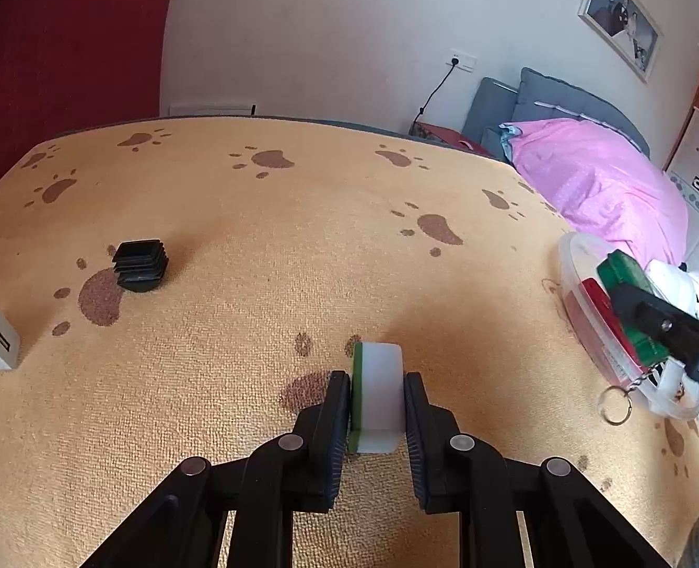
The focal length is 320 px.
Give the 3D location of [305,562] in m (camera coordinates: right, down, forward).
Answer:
(-0.019, 0.101, 0.084)

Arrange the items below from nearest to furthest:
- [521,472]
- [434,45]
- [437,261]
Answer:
[521,472]
[437,261]
[434,45]

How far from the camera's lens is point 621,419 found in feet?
0.51

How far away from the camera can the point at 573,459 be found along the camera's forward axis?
130 millimetres

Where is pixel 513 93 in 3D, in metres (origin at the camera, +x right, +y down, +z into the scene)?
(0.838, -1.022, 1.324)

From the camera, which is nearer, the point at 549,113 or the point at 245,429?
the point at 245,429

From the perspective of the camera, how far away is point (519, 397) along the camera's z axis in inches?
6.18

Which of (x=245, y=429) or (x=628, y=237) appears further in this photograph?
(x=628, y=237)

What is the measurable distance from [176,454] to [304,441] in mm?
68

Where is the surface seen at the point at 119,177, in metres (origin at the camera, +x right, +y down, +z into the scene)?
(-0.207, -0.096, 0.223)

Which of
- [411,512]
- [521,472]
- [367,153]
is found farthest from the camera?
[367,153]

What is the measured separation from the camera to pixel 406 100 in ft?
4.60

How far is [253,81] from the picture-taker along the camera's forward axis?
118.8 cm

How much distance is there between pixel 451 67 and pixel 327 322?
1.68 metres

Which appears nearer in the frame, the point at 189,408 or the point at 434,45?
the point at 189,408

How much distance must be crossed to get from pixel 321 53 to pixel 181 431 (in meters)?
1.52

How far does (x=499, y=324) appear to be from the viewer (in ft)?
0.64

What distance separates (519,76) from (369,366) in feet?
6.53

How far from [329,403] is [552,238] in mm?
350

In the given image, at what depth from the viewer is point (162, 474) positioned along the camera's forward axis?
0.10 metres

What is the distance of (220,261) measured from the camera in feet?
0.59

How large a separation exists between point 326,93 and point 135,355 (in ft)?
4.91

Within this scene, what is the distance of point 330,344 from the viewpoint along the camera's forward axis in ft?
0.52
